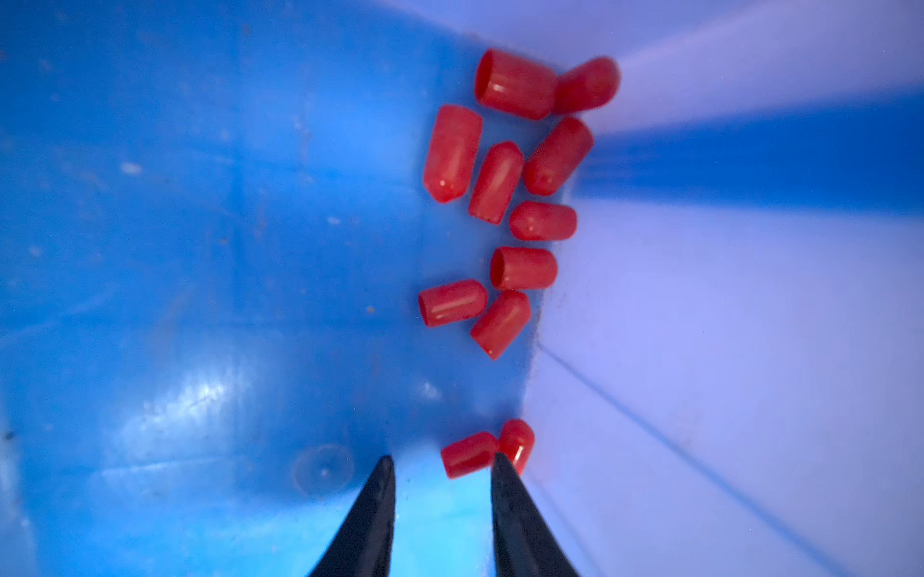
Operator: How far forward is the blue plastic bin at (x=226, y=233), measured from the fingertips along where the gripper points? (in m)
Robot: 0.005 m
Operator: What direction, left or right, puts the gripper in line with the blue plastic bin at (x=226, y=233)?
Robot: left
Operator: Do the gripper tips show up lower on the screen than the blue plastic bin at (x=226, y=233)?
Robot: yes
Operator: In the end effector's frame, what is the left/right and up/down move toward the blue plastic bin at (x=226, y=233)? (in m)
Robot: left: 0.049 m, then up: 0.066 m
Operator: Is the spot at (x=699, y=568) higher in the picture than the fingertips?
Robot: no
